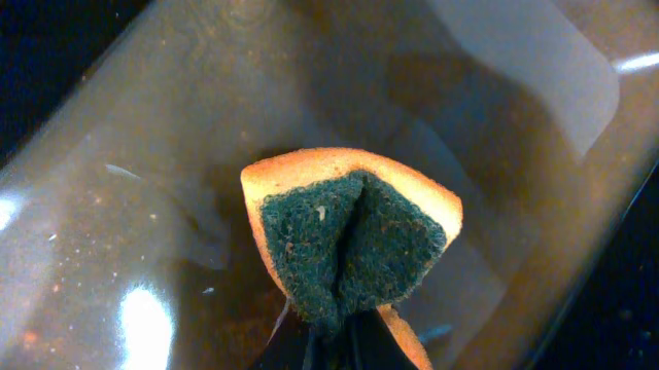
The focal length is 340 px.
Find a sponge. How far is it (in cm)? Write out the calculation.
Pixel: (355, 220)
Opposite edges: (322, 332), (362, 150)
Size in the image = √((362 − 322)² + (332 − 150)²) = 186 px
Actual size ≈ 4.3 cm
Depth = focal length × actual size ÷ size in the image = 340 × 4.3 ÷ 186 = 7.9 cm
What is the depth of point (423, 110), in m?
0.113
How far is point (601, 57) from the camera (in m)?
0.128
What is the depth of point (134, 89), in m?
0.093
